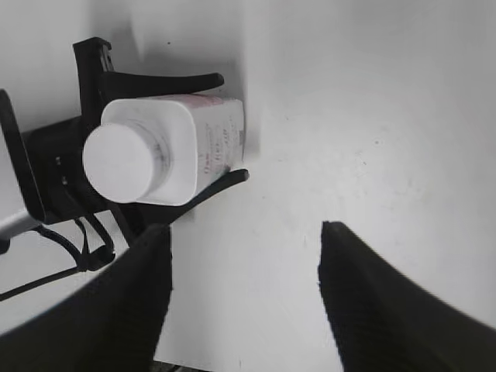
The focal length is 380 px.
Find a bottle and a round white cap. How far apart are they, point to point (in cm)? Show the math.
Bottle: pixel (157, 150), depth ~ 17.3 cm
Round white cap: pixel (125, 163), depth ~ 17.6 cm
Gap in the image plane ~ 1.7 cm
Depth gap = 17.6 - 17.3 = 0.3 cm
Total distance = sqrt(gap in the image plane**2 + depth gap**2) = sqrt(1.7**2 + 0.3**2) = 1.7 cm
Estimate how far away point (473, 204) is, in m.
0.262
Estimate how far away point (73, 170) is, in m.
0.228
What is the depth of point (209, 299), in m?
0.339
